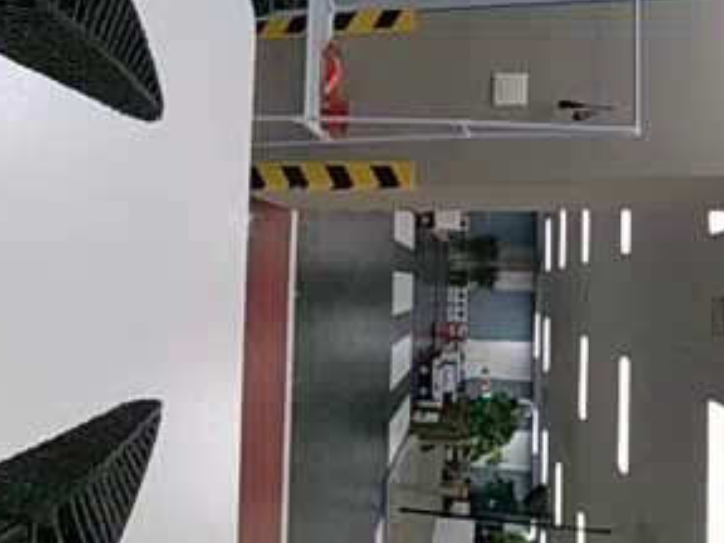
Under 0.5 ft from the camera, point (18,390)? Answer: No
Under 37 ft from the camera, point (664,255)? Answer: Yes
Under 14 ft from the camera, point (637,106)? Answer: Yes
Under 0.5 ft from the camera, point (31,101)? Answer: No
